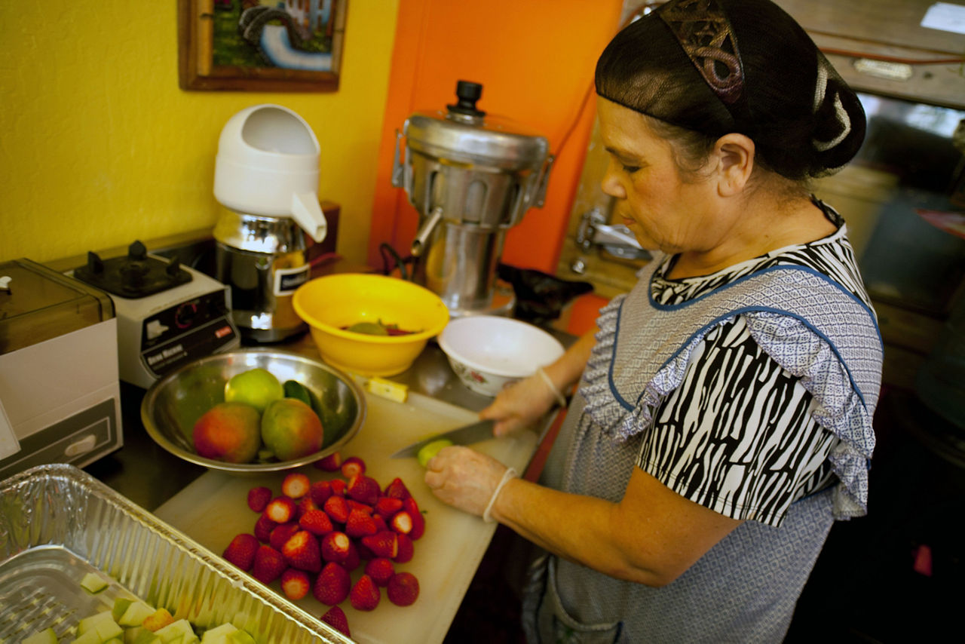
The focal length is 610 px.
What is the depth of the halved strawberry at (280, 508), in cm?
81.8
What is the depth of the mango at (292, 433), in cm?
90.5
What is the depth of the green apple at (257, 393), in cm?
98.1
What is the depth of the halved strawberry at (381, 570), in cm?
79.4
